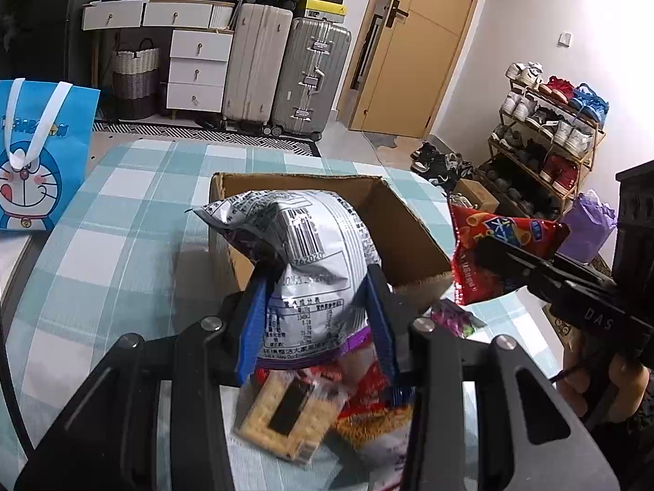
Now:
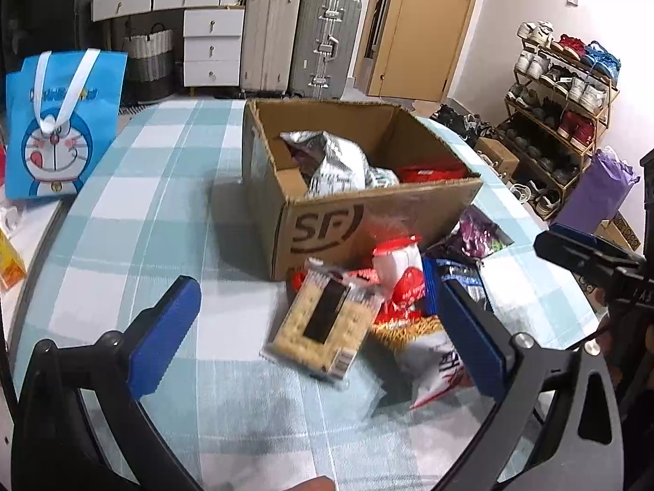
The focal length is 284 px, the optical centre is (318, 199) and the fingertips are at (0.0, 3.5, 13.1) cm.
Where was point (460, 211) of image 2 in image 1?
[431, 303]
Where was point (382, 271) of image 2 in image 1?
[346, 366]
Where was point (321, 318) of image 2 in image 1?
[285, 414]
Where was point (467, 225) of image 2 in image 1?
[438, 315]
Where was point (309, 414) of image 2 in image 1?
[270, 487]
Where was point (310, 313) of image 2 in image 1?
[274, 408]
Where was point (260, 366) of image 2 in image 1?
[227, 446]
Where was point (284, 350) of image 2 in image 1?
[250, 437]
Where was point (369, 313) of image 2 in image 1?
[332, 411]
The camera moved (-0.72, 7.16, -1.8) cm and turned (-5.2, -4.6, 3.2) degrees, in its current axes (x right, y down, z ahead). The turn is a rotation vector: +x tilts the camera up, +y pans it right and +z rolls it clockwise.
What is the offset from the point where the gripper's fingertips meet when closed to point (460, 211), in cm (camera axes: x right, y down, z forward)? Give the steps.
Match in image 1: (431, 303)
Lens distortion: too large to triangulate
Depth ≈ 32.3 cm
Right of the camera ≈ 17.7 cm
Down from the camera ≈ 1.4 cm
From the fingertips = (right, down, depth) - fingertips = (17.7, 1.4, 32.3) - (0.0, 3.5, 13.1) = (17.7, -2.1, 19.2) cm
Between the fingers? no
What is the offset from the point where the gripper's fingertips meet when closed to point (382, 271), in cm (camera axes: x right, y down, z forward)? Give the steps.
Match in image 1: (346, 366)
Lens distortion: too large to triangulate
Depth ≈ 28.1 cm
Right of the camera ≈ 6.5 cm
Down from the camera ≈ 7.4 cm
From the fingertips = (right, down, depth) - fingertips = (6.5, 7.4, 28.1) - (0.0, 3.5, 13.1) = (6.5, 3.9, 15.0) cm
Between the fingers? no
